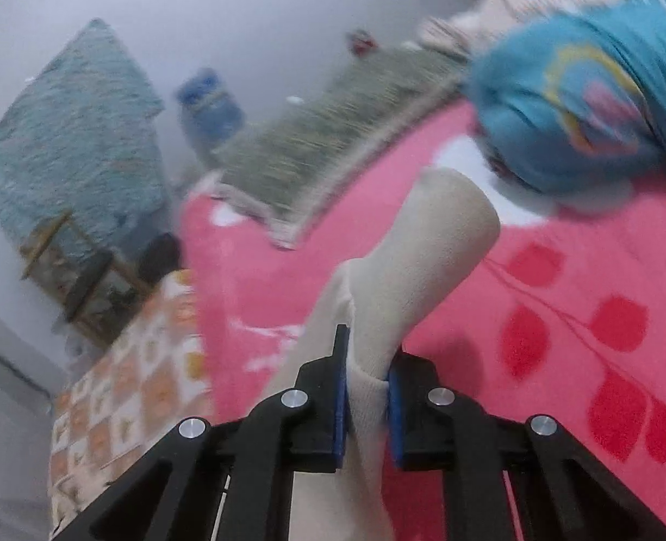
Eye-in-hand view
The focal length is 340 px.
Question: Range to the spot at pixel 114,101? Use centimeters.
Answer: It's about 137.5 cm away.

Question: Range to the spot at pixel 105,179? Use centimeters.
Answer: It's about 155.9 cm away.

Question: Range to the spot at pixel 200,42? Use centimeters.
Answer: It's about 138.1 cm away.

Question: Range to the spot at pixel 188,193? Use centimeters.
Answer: It's about 184.0 cm away.

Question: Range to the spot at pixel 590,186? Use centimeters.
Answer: It's about 25.6 cm away.

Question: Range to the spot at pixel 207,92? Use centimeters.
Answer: It's about 142.6 cm away.

